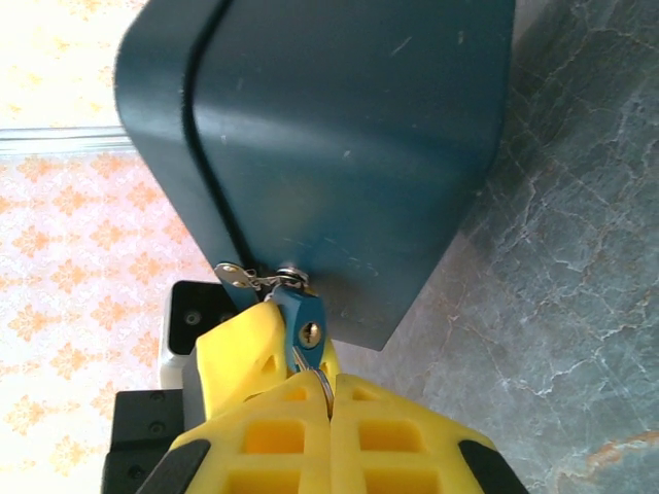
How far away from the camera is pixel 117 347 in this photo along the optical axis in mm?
675

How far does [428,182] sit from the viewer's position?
0.251 feet

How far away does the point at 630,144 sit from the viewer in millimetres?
126

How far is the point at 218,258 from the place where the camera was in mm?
135

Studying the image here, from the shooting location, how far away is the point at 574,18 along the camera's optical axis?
14.0cm

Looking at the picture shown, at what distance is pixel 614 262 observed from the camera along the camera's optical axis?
0.444 feet

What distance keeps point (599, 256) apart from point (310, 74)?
12.3cm

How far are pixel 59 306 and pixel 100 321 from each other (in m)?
0.073

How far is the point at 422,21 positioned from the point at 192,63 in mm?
46

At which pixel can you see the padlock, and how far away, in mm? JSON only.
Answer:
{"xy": [299, 310], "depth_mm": 123}

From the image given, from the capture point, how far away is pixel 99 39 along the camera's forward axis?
22.42 inches

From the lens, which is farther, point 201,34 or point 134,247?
point 134,247

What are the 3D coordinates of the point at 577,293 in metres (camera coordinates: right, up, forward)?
(0.092, -0.019, 0.151)

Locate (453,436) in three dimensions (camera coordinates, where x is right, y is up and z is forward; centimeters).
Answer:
(2.0, -3.2, 6.5)

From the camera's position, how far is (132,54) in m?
0.077

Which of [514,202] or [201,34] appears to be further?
[514,202]

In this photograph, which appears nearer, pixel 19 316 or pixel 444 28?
pixel 444 28

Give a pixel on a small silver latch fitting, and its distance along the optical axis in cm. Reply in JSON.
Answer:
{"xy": [239, 274], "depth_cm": 14.3}

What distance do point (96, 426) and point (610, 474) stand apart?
0.716 m
